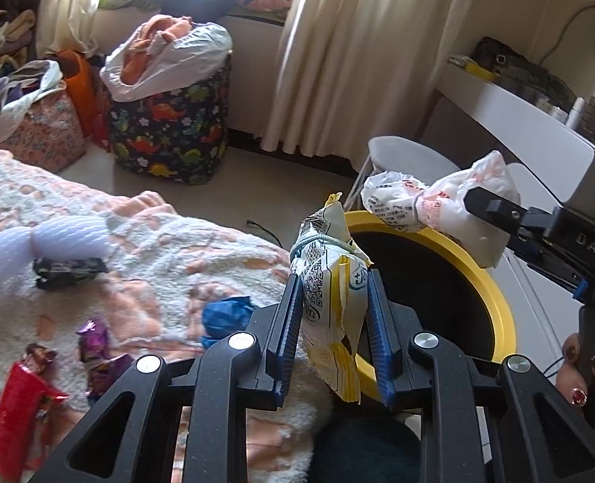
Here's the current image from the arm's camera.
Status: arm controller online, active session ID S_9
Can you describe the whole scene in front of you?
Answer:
I'm in a room beside a surface covered with a fluffy white and peach cloth, with several crumpled wrappers lying on it. Next to it is a dark container with a yellow rim, and another gripper is holding a crumpled, mostly white piece of plastic near it. Stuffed bags stand on the floor in the background, near a pale curtain.
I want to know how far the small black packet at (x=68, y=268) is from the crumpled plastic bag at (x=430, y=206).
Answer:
In the real scene, the small black packet at (x=68, y=268) and the crumpled plastic bag at (x=430, y=206) are separated by 307 mm, point to point.
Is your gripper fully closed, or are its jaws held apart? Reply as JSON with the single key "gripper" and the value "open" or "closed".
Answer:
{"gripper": "open"}
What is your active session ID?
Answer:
It's S_9.
